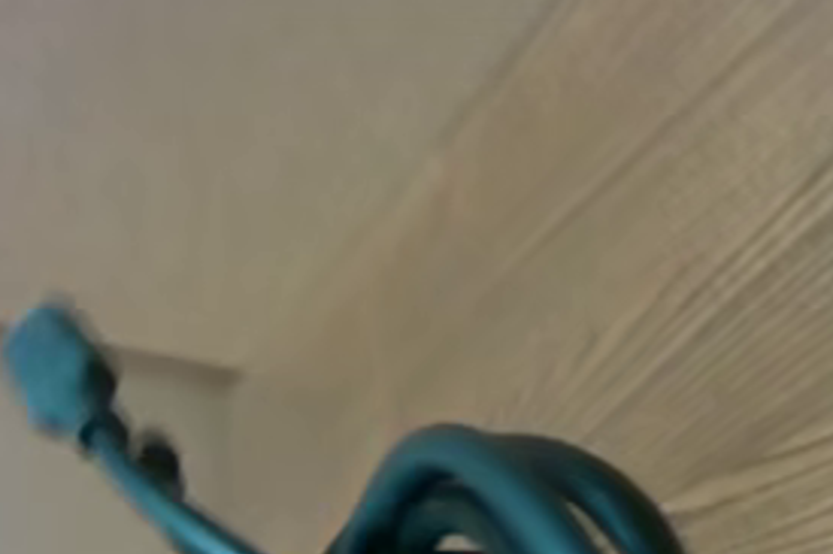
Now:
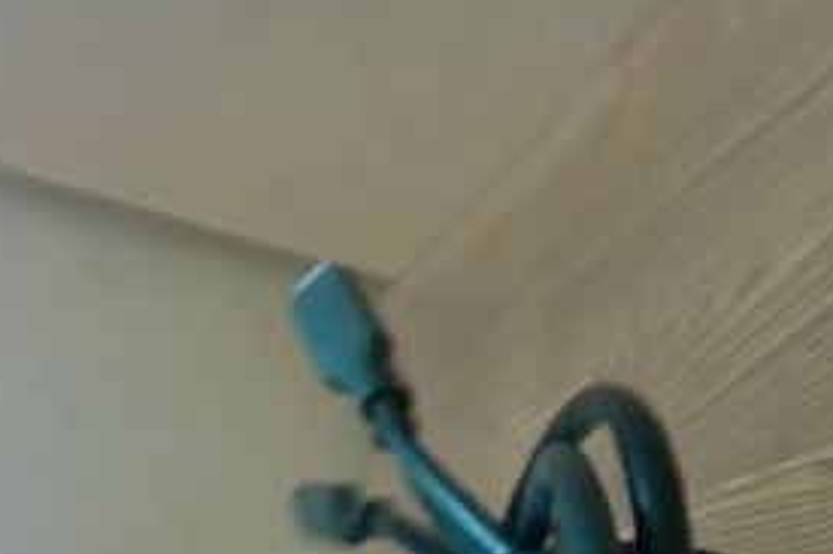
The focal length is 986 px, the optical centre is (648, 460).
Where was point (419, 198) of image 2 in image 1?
[259, 287]
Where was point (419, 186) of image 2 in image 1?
[258, 275]
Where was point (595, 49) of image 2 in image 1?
[423, 134]
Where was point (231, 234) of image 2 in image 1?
hidden
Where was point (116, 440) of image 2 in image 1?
out of view
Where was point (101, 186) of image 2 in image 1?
out of view
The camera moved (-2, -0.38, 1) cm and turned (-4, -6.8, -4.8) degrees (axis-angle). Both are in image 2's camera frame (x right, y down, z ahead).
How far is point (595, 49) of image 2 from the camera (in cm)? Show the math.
Match in image 1: (423, 134)
Lens distortion: small
With the camera's turn undone = (423, 134) rotated by (4, 6.8, 4.8) degrees = (570, 49)
Disparity in x = 570 - 595 = -25 px
Pixels from centre = 570 - 648 = -78 px
Depth = (focal length * move right - pixels from centre * move ahead) / disparity = (986 * (-2) - (-78) * 1) / (-25) = (-1972 - (-78)) / (-25) = -1894 / (-25) = 75.8 cm
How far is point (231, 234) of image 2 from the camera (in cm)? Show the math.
Match in image 1: hidden, so can't triangulate
Estimated depth: about 102.1 cm
